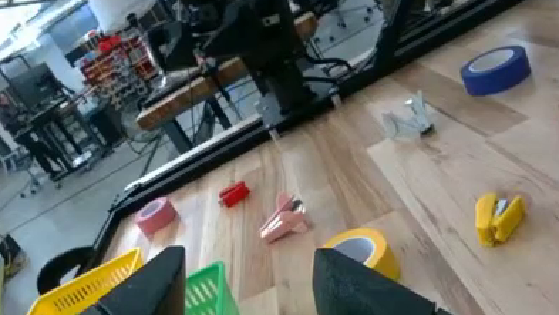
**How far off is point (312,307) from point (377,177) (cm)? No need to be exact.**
approximately 18 centimeters

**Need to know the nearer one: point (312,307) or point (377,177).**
point (312,307)

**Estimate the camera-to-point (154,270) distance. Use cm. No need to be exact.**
approximately 9 centimeters

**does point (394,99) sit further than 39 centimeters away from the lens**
yes

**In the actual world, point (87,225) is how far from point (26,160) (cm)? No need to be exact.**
approximately 157 centimeters

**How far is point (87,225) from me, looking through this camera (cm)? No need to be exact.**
approximately 346 centimeters

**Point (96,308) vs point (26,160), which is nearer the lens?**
point (96,308)

